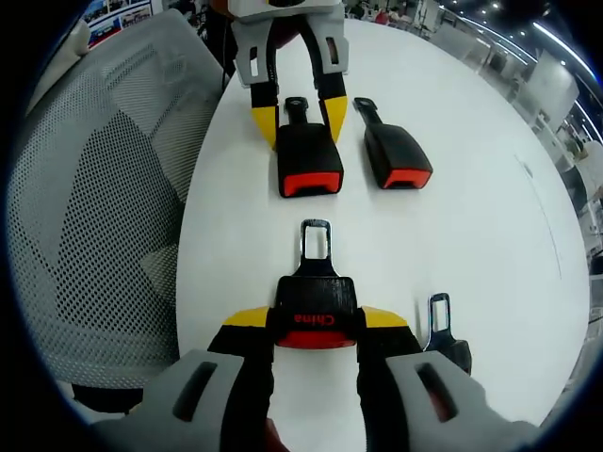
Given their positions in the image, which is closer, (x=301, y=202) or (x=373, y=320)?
(x=373, y=320)

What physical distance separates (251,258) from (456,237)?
0.187m

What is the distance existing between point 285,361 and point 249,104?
293mm

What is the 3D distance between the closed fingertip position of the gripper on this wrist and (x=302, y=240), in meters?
0.056

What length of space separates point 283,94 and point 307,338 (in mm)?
293

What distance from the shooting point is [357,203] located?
0.166m

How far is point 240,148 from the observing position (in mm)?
192

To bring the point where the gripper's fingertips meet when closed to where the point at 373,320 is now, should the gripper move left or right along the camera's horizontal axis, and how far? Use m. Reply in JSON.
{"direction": "right", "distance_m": 0.029}

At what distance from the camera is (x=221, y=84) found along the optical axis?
0.256 m

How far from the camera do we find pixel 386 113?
0.767 ft

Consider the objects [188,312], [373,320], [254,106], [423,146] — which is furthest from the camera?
[423,146]

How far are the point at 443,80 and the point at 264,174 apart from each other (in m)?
0.601

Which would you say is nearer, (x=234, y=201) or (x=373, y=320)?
(x=373, y=320)

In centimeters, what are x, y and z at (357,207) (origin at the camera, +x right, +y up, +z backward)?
(4.2, 1.5, -16.4)

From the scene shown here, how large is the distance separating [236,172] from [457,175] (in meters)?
0.253

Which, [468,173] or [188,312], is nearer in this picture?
[188,312]

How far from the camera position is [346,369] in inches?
4.33

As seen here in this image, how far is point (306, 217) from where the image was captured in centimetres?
15.9

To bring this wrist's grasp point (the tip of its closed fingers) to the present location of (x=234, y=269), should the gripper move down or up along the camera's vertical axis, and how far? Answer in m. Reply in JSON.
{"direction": "up", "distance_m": 0.029}

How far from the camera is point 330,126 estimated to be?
0.164m

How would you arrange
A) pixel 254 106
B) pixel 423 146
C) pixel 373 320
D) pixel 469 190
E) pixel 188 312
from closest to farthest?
1. pixel 373 320
2. pixel 188 312
3. pixel 254 106
4. pixel 469 190
5. pixel 423 146

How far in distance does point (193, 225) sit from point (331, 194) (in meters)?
0.122

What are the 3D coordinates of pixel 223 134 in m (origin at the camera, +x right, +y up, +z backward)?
(-0.097, 0.108, -0.203)

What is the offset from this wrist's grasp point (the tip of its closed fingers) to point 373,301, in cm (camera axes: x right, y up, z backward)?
(4.4, 0.7, -0.6)

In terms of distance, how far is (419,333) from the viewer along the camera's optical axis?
119 mm

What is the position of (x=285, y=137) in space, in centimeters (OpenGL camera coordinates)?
(-1.8, 7.8, -16.2)

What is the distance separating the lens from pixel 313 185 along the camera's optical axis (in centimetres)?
15.4
